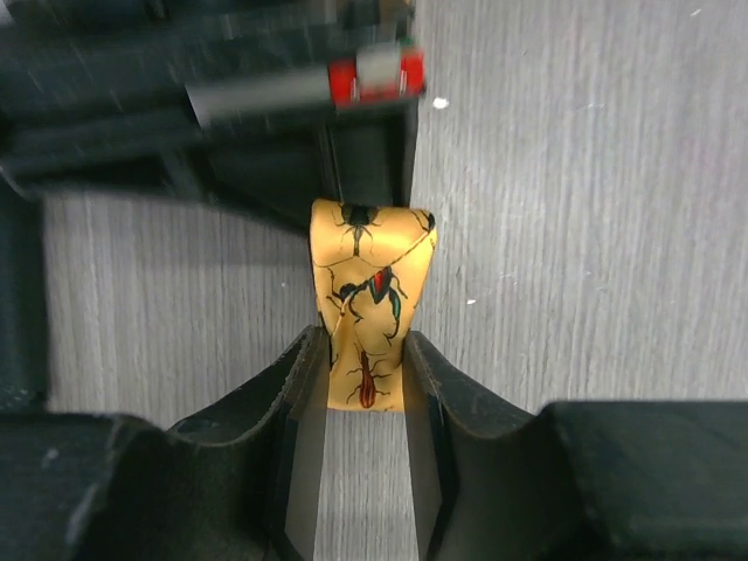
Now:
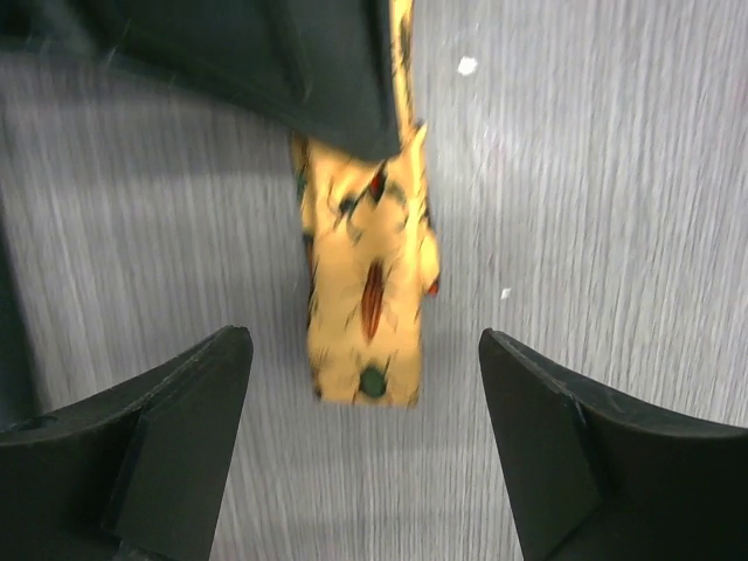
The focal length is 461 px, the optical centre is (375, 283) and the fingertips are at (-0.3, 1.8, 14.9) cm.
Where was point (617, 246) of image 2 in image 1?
[573, 264]
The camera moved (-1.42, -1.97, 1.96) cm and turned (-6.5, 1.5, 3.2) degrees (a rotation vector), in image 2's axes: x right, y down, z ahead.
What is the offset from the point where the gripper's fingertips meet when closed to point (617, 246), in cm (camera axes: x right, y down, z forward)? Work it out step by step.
Same point in image 1: (573, 264)
Lens distortion: small
Without the rotation = (573, 264) rotated by (6.5, -1.5, -3.2) degrees = (558, 201)
Parallax in x = 558 - 617 = -59 px
Pixels from centre = 558 - 375 = 183 px
Depth = (focal length * move right - pixels from centre * move ahead) / parallax = (461 * (-1.42) - 183 * 1.96) / (-59) = (-654.62 - 358.68) / (-59) = -1013.3 / (-59) = 17.2 cm
Right of the camera = (x - centre x) * depth / focal length = (617 - 375) * 17.2 / 461 = 9.0 cm
Down from the camera = (y - centre y) * depth / focal length = (246 - 283) * 17.2 / 461 = -1.4 cm
From the fingertips = (right, down, depth) - fingertips = (9.0, -1.4, 17.2) - (-0.3, 1.8, 14.9) = (9.3, -3.2, 2.3) cm
Would closing now pinch that exact spot? no
